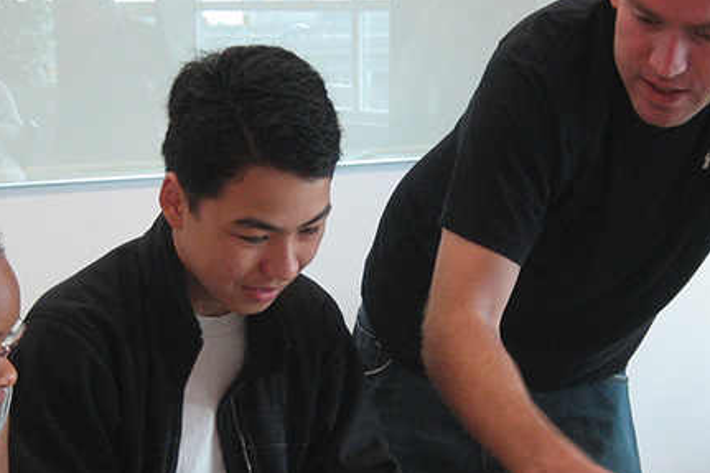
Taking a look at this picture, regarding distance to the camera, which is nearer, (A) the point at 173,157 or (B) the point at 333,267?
(A) the point at 173,157

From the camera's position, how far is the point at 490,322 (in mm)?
1513

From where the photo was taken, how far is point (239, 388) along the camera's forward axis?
1.53 meters

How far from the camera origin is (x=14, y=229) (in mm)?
2629

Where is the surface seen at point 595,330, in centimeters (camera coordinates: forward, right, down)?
(190, 35, 14)

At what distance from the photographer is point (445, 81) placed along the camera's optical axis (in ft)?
10.9

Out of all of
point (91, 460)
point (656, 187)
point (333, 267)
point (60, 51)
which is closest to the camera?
point (91, 460)

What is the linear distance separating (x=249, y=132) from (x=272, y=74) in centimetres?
9

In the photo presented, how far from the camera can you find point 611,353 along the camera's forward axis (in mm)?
1985

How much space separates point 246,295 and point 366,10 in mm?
1785

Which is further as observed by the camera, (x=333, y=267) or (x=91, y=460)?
(x=333, y=267)

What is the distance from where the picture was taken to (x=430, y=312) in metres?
1.55

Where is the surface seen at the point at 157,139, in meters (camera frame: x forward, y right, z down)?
(2.82, -0.42, -0.21)

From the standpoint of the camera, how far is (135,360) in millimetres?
1457

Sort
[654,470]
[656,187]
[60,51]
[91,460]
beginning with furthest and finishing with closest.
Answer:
[654,470]
[60,51]
[656,187]
[91,460]

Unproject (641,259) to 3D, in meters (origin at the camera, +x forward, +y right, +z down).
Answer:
(1.84, 0.40, 0.03)

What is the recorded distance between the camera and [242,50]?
152 cm

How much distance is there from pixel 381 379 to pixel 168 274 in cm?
59

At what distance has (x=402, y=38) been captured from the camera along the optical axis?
3.22 m

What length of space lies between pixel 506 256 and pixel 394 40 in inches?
67.9

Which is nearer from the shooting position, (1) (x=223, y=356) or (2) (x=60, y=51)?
(1) (x=223, y=356)

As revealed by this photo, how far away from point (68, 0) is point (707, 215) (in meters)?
1.41

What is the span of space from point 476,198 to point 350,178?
161cm
